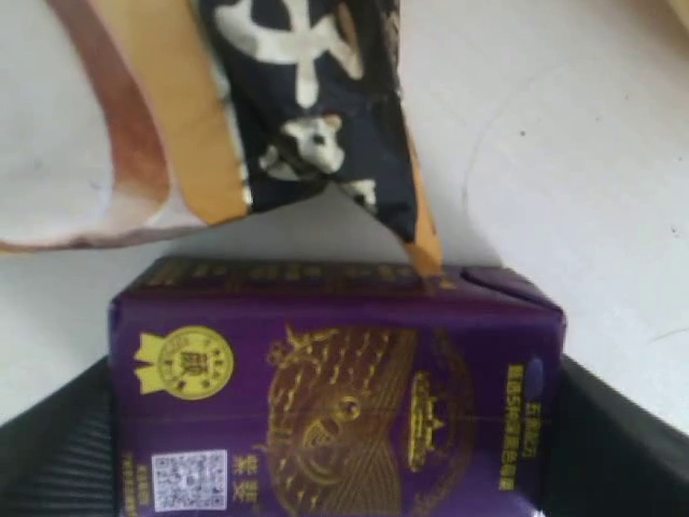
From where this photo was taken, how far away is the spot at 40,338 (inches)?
5.1
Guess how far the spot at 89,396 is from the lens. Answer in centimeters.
8.8
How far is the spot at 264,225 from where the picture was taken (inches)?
4.9
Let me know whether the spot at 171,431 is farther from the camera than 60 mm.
yes
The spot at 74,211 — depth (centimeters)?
8.9
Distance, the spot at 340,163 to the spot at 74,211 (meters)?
0.045
